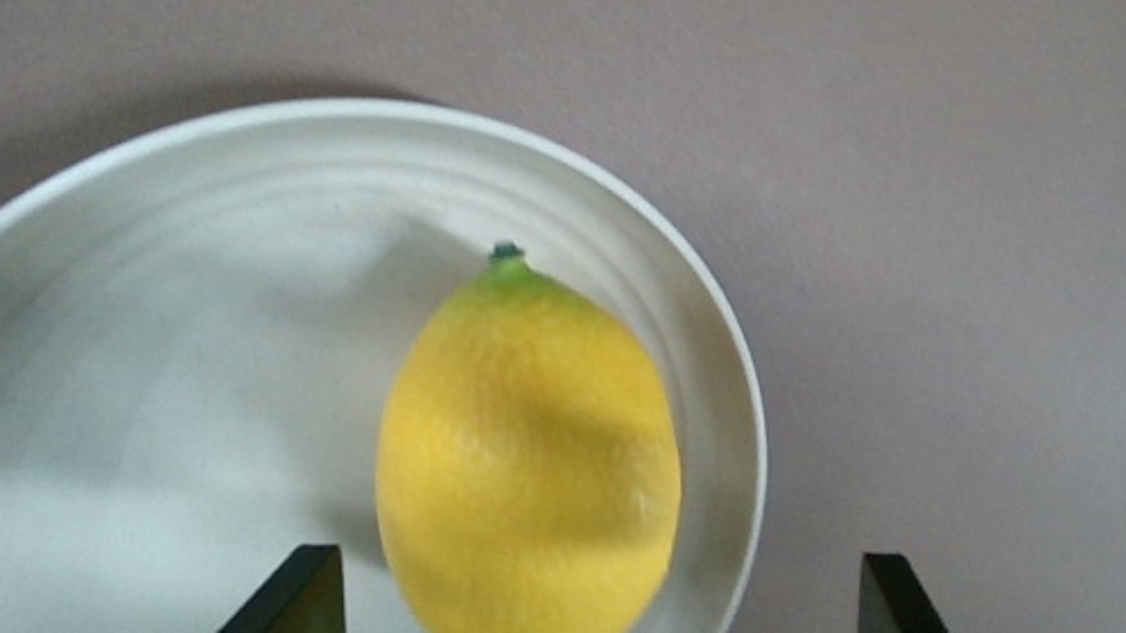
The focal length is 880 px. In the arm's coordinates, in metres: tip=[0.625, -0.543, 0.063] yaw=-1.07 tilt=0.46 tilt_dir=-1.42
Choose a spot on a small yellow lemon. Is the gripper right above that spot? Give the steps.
Small yellow lemon: pixel (527, 469)
Going straight down, the gripper lands at: (603, 594)
Offset right in the picture ~ -0.012 m
Offset up in the picture ~ 0.027 m
Picture right, in the arm's axes = (cos(yaw), sin(yaw)) = (cos(-1.07), sin(-1.07)) = (0.480, -0.877)
Picture up, in the arm's axes = (-sin(yaw), cos(yaw)) = (0.877, 0.480)
Move = offset right * picture right + offset up * picture up = -0.012 * (0.480, -0.877) + 0.027 * (0.877, 0.480) = (0.018, 0.023) m
Target = tip + move = (0.625, -0.543) + (0.018, 0.023) = (0.643, -0.520) m
Distance to move = sqrt(0.018**2 + 0.023**2) = 0.029 m
Lined up (within 0.02 m)? 0.029 >= 0.02, so no
